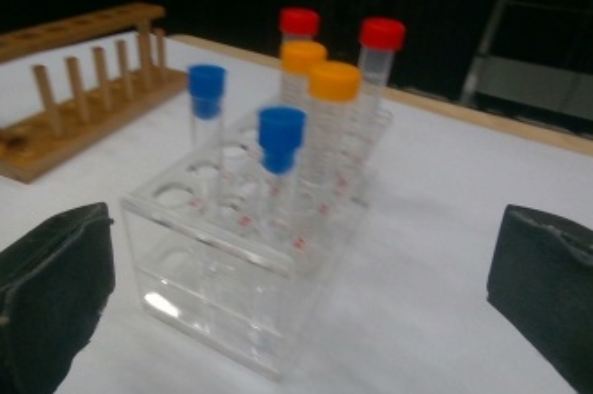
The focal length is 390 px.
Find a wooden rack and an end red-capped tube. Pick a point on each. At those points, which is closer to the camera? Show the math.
Wooden rack: pixel (18, 149), depth ≈ 30.1 cm
End red-capped tube: pixel (382, 31), depth ≈ 19.9 cm
Depths: 19.9 < 30.1
Closer: end red-capped tube
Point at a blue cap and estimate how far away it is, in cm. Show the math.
Position in the image: (281, 119)
Edges: (277, 173), (283, 107)
Size in the image = √((283 − 277)² + (173 − 107)²) = 66 px
Physical size ≈ 2.2 cm
Depth = focal length × physical size ÷ size in the image = 390 × 2.2 ÷ 66 = 13.0 cm
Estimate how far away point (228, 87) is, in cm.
46.8
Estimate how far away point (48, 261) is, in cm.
6.3
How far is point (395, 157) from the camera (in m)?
0.347
